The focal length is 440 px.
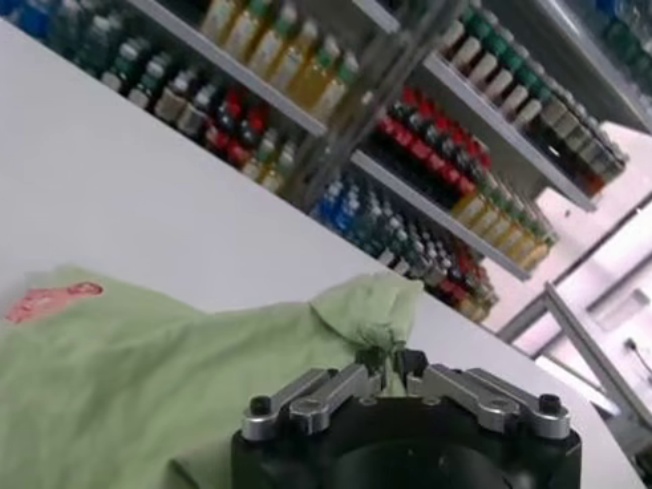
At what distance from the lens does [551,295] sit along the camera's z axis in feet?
4.748

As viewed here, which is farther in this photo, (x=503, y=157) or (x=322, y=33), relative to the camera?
(x=503, y=157)

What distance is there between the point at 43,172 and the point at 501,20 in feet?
5.093

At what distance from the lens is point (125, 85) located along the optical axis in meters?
1.266

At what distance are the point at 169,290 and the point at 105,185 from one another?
0.369ft

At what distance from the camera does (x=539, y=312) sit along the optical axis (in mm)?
1482

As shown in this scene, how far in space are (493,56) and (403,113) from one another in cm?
31.8

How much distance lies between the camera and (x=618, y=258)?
7.768ft

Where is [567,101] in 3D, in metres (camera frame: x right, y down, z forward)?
(0.791, -0.466, 1.367)

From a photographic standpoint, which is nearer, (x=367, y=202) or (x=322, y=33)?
(x=322, y=33)

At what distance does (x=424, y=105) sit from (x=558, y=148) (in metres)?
0.509

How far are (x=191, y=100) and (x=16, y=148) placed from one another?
1033 millimetres

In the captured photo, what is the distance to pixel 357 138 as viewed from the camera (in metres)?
1.235

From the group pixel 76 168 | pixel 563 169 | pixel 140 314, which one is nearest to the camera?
pixel 140 314

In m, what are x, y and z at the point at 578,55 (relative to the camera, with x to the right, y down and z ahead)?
(0.827, -0.619, 1.367)

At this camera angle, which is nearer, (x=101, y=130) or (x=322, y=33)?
(x=101, y=130)

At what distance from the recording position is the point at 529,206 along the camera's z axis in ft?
5.207

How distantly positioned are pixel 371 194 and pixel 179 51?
0.768 meters

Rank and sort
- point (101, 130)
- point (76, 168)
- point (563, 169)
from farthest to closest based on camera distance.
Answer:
point (563, 169) → point (101, 130) → point (76, 168)

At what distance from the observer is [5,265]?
27.0 centimetres

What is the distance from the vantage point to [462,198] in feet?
4.947

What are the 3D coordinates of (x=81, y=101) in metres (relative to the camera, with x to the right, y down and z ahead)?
(-0.233, -0.137, 0.442)

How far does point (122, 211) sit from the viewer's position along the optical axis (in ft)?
1.202
